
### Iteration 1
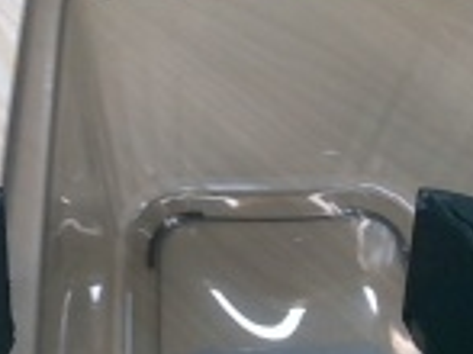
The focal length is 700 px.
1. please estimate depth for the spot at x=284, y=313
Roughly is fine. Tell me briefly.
Depth: 0.27 m.
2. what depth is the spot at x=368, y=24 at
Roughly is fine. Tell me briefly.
Close to 0.24 m.
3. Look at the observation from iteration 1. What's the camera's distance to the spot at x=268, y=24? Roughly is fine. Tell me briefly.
Roughly 0.24 m.

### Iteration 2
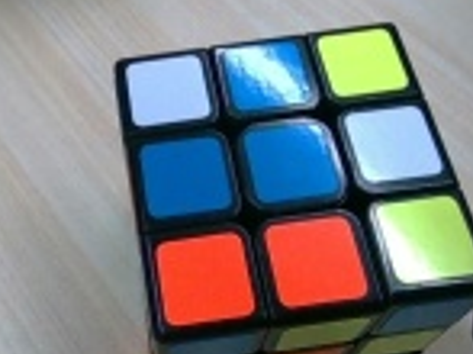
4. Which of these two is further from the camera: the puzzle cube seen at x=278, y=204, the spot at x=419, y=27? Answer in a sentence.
The spot at x=419, y=27 sits farther back.
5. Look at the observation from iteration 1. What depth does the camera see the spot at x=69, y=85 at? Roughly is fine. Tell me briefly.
Looks like 0.18 m.
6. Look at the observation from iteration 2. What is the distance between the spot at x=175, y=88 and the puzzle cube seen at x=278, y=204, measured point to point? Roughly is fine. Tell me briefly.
Roughly 0.03 m.

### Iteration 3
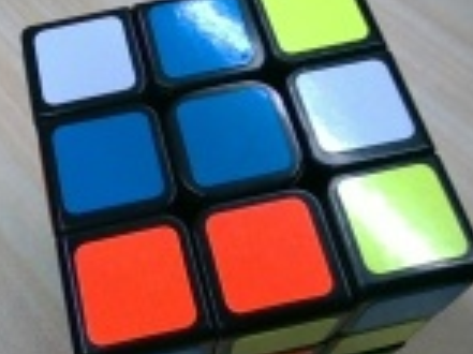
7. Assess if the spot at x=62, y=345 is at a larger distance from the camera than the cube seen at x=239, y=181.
Yes.

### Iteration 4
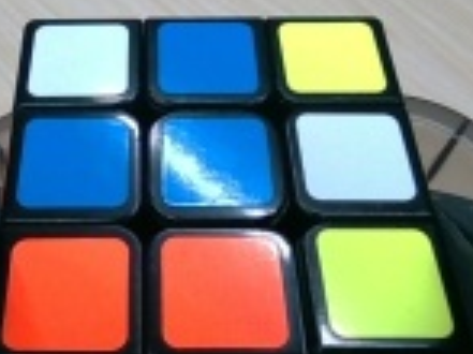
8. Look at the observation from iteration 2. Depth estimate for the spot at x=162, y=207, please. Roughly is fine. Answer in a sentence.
That's 0.12 m.

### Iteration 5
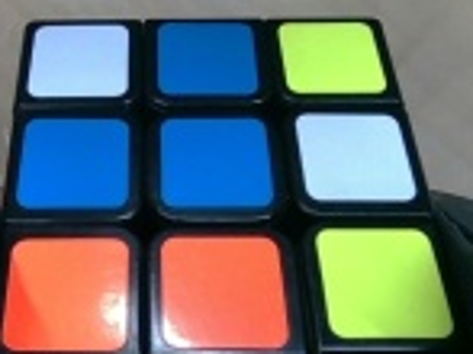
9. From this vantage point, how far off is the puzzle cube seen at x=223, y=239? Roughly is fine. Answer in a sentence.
The camera is 0.09 m from the puzzle cube seen at x=223, y=239.
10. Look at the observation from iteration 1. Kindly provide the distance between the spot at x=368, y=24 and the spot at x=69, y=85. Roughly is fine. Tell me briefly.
Roughly 0.11 m in a straight line.
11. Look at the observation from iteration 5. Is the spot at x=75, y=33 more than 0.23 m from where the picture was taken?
No.

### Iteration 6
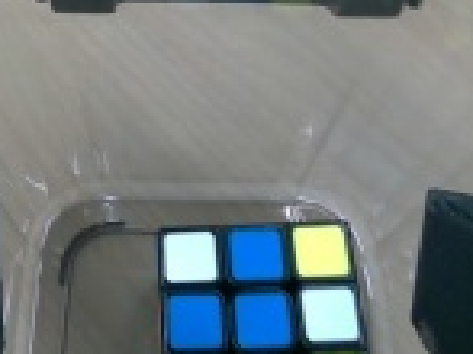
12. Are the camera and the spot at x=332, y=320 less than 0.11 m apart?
No.
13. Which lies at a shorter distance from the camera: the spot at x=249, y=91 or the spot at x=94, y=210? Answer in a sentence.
The spot at x=249, y=91 is in front.
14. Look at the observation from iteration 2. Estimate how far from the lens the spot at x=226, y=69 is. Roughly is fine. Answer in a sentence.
Its depth is about 0.13 m.
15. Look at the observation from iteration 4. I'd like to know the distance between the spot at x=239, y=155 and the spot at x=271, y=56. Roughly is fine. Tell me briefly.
Straight line: 0.02 m.
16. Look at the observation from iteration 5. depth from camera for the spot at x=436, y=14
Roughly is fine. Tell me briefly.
Estimated at 0.21 m.
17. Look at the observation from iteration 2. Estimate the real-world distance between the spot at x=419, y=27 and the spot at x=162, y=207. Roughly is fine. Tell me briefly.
roughly 0.13 m
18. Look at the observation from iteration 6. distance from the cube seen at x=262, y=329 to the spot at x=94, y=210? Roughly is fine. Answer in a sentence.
I'd say 0.10 m.
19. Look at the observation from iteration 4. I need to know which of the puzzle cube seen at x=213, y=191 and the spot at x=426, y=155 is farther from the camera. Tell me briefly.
The spot at x=426, y=155, I'd say.
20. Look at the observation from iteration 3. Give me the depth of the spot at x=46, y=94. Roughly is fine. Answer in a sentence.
I'd say 0.11 m.
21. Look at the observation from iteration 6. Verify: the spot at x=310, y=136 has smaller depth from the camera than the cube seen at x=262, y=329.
No.
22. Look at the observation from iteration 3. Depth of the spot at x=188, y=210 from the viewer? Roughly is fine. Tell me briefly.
Close to 0.10 m.
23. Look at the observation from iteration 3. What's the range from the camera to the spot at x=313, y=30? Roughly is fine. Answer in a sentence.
The depth is 0.11 m.
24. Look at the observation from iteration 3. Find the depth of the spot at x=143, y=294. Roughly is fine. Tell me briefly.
0.09 m, roughly.
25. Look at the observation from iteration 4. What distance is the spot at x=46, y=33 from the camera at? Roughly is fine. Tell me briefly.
Close to 0.11 m.
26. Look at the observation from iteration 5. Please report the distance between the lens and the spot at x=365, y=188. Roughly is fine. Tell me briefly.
Around 0.09 m.
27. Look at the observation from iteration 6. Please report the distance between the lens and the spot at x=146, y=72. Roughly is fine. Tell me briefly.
Estimated at 0.21 m.
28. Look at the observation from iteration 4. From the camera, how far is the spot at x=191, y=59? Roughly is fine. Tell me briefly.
About 0.11 m.
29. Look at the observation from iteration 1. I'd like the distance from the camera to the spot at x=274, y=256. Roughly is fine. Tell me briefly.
Roughly 0.28 m from the viewpoint.
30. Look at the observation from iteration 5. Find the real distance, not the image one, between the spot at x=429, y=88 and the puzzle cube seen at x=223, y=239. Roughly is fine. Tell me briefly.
Straight line: 0.13 m.
